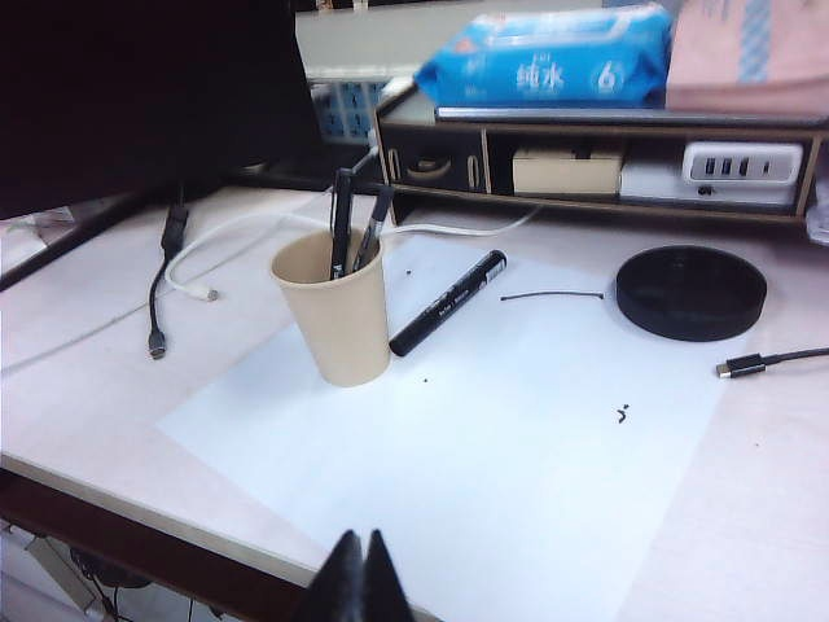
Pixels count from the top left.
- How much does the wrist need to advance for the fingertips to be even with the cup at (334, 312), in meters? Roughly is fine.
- ~0.25 meters.
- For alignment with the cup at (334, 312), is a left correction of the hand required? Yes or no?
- Yes.
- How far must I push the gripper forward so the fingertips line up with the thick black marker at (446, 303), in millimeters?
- ~331 millimeters.
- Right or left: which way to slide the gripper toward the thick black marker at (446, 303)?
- Right.
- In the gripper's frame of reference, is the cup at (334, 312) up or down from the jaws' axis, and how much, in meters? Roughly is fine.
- Down: 0.11 meters.
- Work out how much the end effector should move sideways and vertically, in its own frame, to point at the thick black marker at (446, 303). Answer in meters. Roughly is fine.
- Right: 0.02 meters; down: 0.15 meters.
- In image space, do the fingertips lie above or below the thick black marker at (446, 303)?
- Below.
